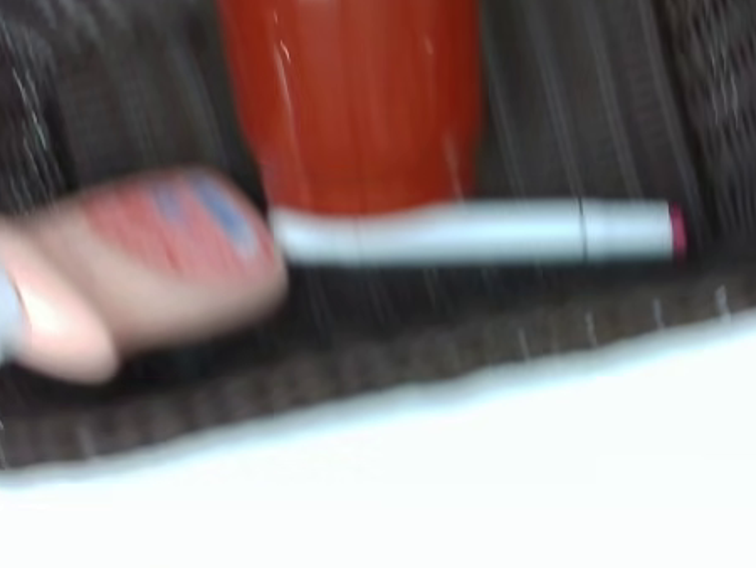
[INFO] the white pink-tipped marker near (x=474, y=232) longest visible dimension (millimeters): 138
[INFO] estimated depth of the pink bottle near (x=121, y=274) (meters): 0.296
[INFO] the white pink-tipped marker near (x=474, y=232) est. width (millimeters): 23
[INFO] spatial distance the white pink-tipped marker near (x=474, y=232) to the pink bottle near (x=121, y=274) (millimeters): 119
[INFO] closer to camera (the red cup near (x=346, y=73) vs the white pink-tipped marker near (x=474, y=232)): red cup
